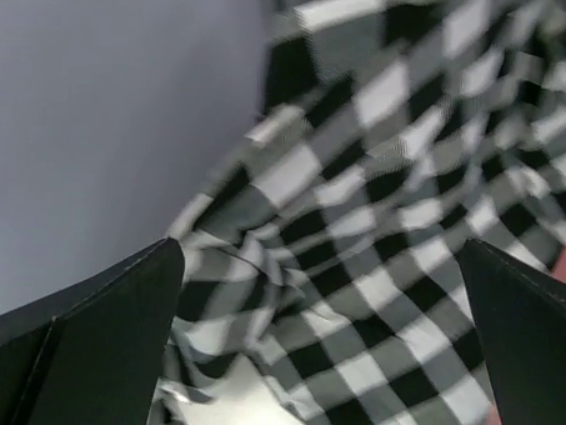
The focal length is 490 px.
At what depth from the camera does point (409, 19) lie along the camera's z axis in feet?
0.792

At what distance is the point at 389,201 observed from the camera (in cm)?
42.5

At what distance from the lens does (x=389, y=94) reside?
304mm

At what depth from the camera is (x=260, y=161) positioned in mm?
269

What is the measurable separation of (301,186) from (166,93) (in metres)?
0.156

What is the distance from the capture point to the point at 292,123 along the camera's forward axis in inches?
10.25

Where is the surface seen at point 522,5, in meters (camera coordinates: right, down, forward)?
(0.186, -0.161, 0.354)

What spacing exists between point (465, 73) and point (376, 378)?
33.1 cm

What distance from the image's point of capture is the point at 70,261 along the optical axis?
406 millimetres

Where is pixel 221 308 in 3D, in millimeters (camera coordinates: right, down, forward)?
(-43, 69, 360)

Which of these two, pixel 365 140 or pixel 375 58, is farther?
pixel 365 140

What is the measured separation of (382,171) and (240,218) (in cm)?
13.6

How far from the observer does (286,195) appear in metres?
0.314

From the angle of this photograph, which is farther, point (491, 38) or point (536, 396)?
point (491, 38)

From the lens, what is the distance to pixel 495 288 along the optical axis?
0.121 metres

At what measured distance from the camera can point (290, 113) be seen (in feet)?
0.831

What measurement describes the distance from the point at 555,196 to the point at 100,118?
1.563 feet

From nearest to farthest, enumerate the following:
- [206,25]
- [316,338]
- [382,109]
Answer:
[382,109], [206,25], [316,338]

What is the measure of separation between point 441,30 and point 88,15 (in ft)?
0.711

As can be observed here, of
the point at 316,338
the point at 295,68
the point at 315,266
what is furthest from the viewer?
the point at 316,338

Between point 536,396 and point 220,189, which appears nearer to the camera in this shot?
point 536,396

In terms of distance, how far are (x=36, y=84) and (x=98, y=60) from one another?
4.5 cm

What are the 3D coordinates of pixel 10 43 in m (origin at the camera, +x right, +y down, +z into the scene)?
(-0.143, -0.090, 0.266)
